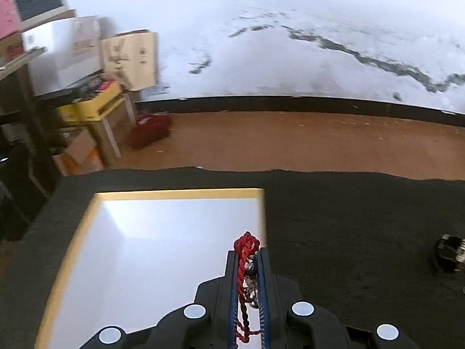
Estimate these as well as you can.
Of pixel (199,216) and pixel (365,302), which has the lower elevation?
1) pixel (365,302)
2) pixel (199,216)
1
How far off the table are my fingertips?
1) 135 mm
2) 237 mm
2
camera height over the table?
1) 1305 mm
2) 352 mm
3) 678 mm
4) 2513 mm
2
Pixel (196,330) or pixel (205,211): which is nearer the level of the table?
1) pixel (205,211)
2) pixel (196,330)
1
